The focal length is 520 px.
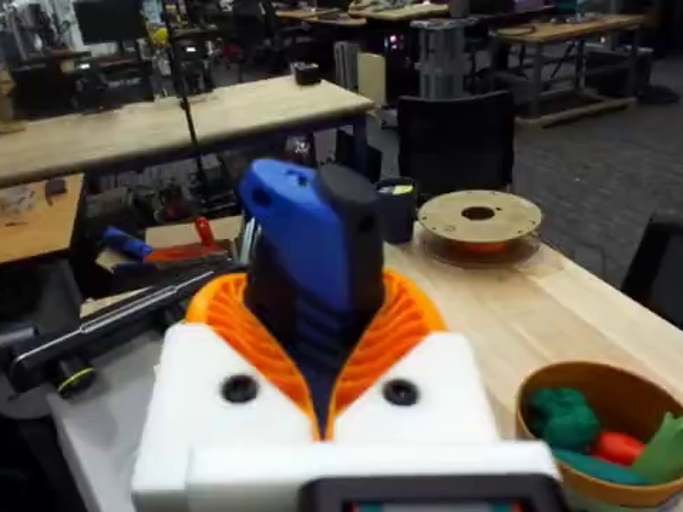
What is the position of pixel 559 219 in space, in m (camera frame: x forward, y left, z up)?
(2.901, -1.178, 0.198)

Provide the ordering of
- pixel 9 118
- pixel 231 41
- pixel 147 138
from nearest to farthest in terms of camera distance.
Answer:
pixel 147 138, pixel 9 118, pixel 231 41

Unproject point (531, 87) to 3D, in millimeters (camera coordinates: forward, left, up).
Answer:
(4422, -1574, 1407)

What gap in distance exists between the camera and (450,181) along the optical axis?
1971mm

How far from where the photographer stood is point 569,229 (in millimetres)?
2794

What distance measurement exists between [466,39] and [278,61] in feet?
5.525

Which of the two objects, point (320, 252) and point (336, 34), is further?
point (336, 34)

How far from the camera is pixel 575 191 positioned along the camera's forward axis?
319.0 centimetres

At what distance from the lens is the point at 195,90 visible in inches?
108.21

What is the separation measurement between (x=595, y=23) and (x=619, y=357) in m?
4.330

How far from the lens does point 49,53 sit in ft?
11.046

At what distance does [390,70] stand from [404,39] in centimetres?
27.4

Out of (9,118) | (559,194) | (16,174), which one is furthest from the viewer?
(559,194)

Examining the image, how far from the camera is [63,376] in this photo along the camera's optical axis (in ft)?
0.762

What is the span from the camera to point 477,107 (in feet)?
6.146

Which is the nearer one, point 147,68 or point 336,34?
point 147,68

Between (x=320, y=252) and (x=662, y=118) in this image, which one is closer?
(x=320, y=252)

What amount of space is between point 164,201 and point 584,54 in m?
3.940

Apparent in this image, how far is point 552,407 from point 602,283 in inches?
14.88

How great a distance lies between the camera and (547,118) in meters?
4.282

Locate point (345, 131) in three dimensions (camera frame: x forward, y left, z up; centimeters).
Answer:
(244.2, -1.4, 58.6)

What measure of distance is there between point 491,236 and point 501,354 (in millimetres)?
226

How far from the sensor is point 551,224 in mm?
2861
